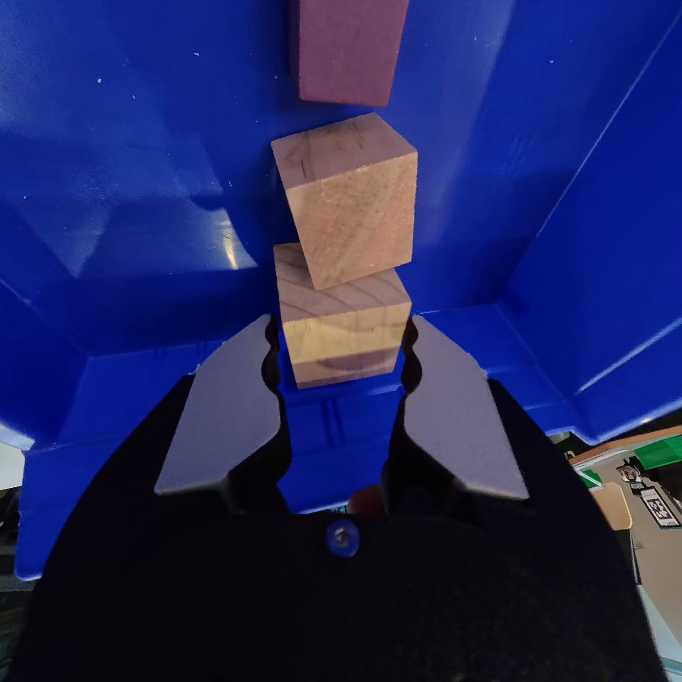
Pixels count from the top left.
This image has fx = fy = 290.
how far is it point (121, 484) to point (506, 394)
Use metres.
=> 0.099 m
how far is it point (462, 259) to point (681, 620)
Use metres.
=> 7.210 m
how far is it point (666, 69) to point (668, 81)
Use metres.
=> 0.004 m
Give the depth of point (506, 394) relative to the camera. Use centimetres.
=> 8.5 cm
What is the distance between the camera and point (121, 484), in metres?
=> 0.060 m
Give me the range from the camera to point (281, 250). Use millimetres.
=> 131 mm
